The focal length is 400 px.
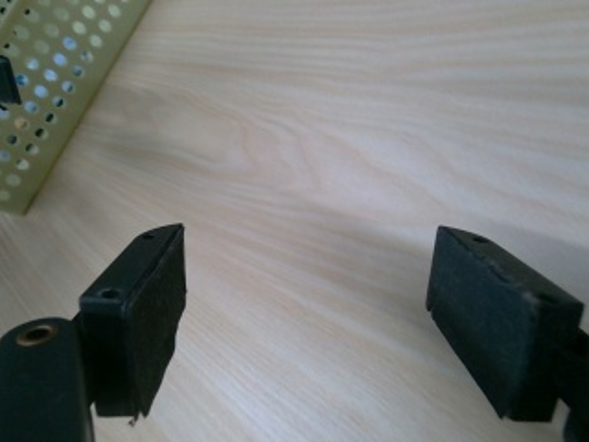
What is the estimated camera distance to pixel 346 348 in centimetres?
14.5

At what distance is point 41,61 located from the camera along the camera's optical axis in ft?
0.980

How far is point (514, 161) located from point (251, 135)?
0.125 metres

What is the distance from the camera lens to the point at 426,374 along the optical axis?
12.9 centimetres

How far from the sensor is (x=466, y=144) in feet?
0.487

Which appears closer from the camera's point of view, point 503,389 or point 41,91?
point 503,389

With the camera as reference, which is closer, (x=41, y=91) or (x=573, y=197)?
(x=573, y=197)

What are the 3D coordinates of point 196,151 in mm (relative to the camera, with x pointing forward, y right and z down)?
(234, -59, -41)

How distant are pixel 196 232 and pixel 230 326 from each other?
5.8cm

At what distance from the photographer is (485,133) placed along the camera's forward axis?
146 millimetres

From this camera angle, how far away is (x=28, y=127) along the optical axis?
0.309 metres

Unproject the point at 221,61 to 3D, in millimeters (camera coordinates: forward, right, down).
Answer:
(253, -47, -102)

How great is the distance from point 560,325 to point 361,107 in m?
0.136

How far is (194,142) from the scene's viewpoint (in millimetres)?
238

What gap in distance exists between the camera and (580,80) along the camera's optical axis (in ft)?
0.445

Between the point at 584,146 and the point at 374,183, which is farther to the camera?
the point at 374,183

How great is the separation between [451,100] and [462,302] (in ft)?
0.339
